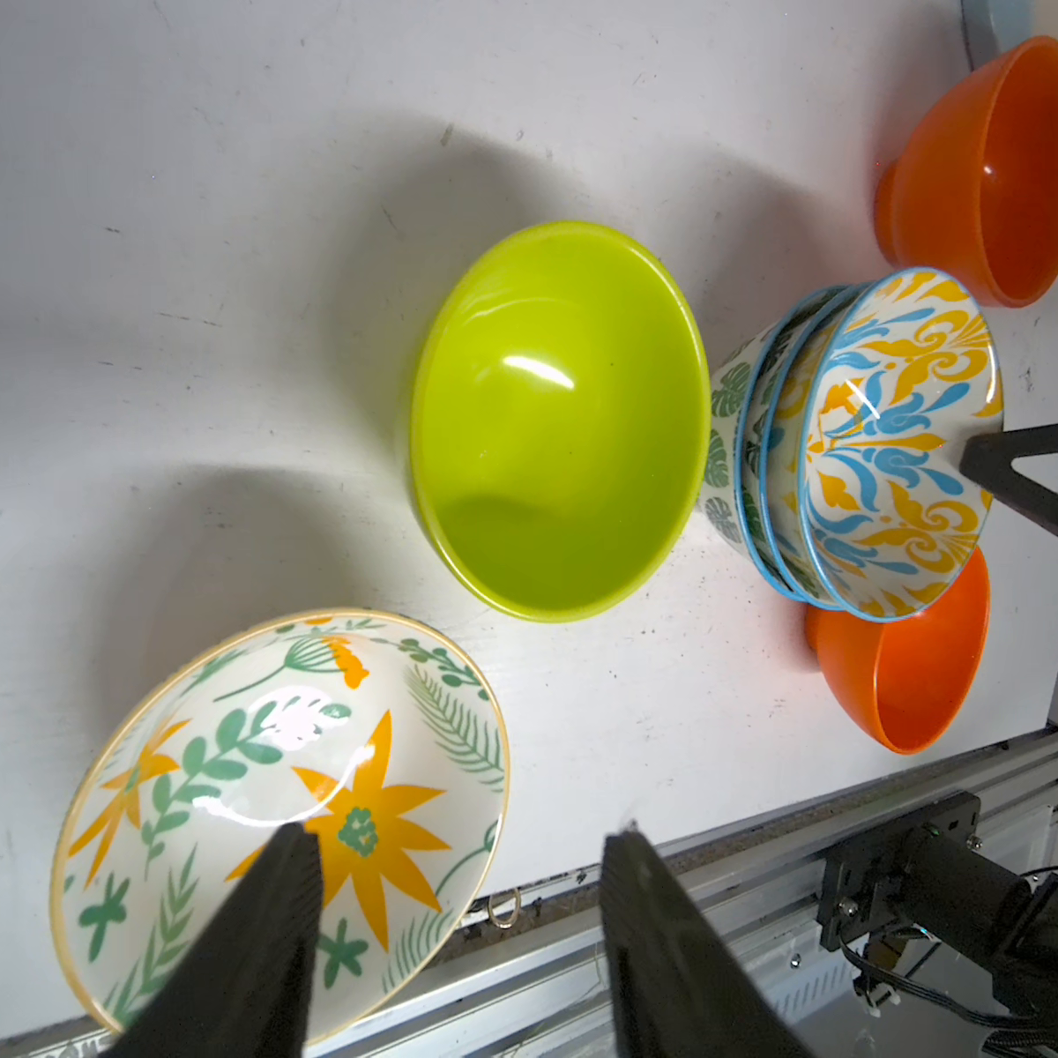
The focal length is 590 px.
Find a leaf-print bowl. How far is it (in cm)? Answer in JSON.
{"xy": [332, 721], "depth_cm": 20.7}
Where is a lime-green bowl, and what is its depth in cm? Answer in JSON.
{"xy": [562, 398], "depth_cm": 22.0}
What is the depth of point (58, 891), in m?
0.132
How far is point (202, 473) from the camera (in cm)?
18.3
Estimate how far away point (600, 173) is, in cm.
23.2
